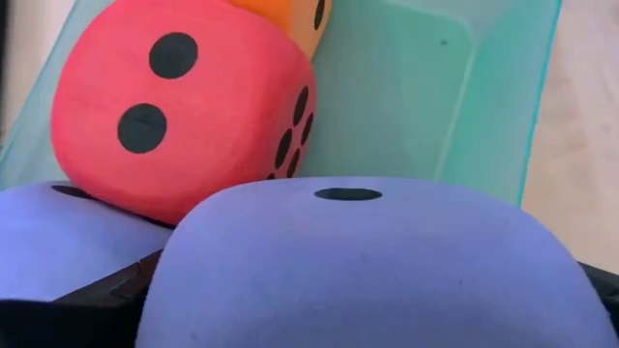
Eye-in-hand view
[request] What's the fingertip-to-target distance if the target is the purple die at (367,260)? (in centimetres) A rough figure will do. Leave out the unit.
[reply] 5
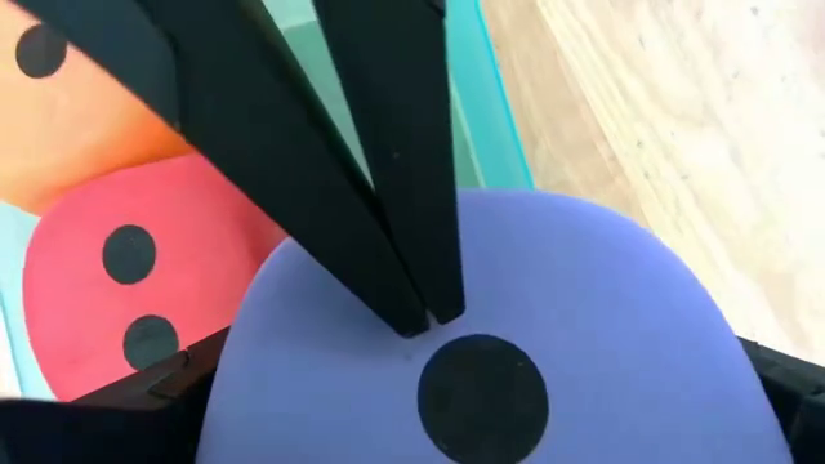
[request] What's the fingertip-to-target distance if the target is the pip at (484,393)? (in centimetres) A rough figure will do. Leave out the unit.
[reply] 5
